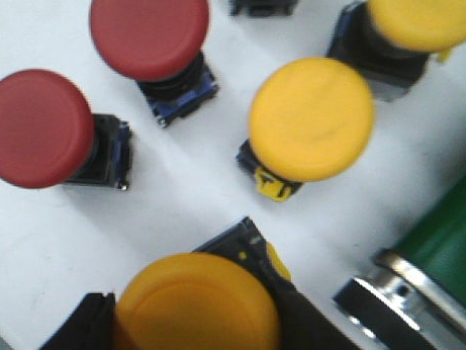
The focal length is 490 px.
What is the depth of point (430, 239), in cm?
15.8
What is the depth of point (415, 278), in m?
0.155
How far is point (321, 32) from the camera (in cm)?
22.4
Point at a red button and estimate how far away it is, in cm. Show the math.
Position in the image: (35, 118)
Endpoints: (35, 70), (35, 187)
Apparent size = 187 - 70 = 117 px
Actual size ≈ 3.7 cm
Distance = focal length · actual size / apparent size = 490 · 3.7 / 117 = 15.5 cm
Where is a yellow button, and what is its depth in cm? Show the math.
Position in the image: (197, 325)
Endpoints: (114, 340), (278, 340)
Apparent size = 278 - 114 = 164 px
Actual size ≈ 3.5 cm
Distance = focal length · actual size / apparent size = 490 · 3.5 / 164 = 10.5 cm
